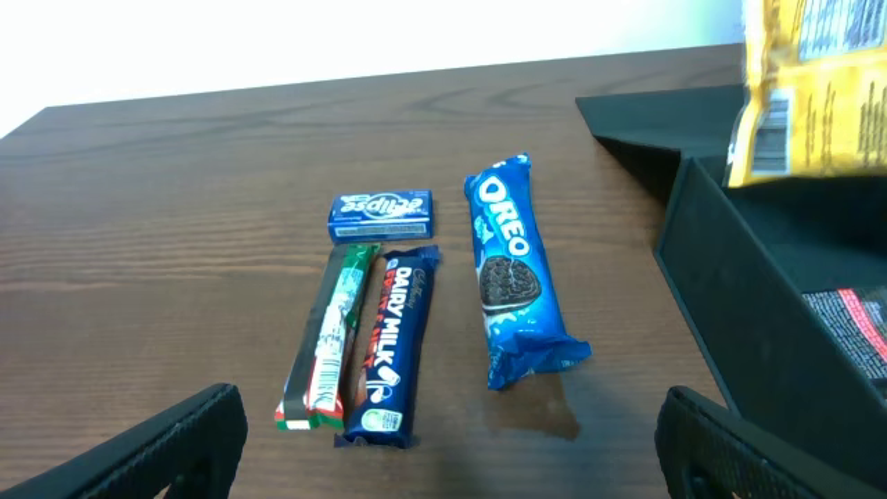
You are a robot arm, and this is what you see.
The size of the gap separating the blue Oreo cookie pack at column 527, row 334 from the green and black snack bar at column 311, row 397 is 6.5 centimetres.
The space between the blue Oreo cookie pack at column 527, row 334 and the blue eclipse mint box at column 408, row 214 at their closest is 2.6 centimetres.
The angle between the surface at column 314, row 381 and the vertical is 79°.
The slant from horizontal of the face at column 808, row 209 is 89°.
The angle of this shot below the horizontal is 43°.
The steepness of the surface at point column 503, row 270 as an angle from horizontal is 15°.
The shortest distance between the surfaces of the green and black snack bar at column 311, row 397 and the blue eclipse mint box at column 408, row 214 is 2.1 centimetres.
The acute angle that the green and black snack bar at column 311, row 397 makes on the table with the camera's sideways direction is 86°.
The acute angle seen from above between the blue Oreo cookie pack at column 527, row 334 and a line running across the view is 86°.
